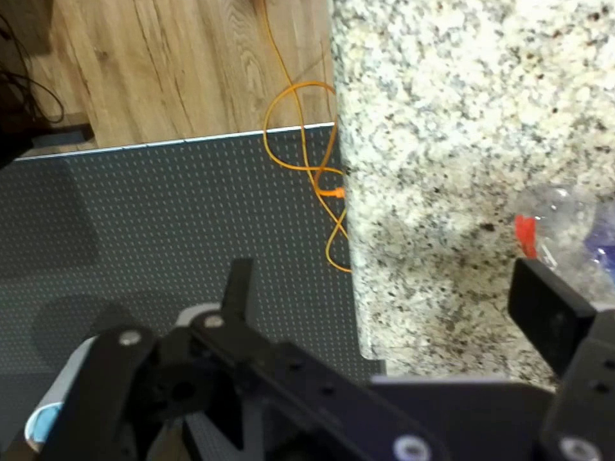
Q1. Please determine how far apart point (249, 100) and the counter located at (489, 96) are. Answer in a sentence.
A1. The actual distance between point (249, 100) and the counter located at (489, 96) is close to 0.993 meters.

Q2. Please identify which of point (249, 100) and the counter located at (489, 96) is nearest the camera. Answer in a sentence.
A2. In this photo, of point (249, 100) and the counter located at (489, 96), the one closer to the camera is the counter located at (489, 96).

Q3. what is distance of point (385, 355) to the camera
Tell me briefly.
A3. The camera's distance to point (385, 355) comes out to 0.552 meters.

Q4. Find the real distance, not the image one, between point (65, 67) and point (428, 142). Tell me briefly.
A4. Point (65, 67) and point (428, 142) sit about 1.215 meters from each other.

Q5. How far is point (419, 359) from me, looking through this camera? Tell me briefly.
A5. Point (419, 359) sits 0.549 meters from the camera.

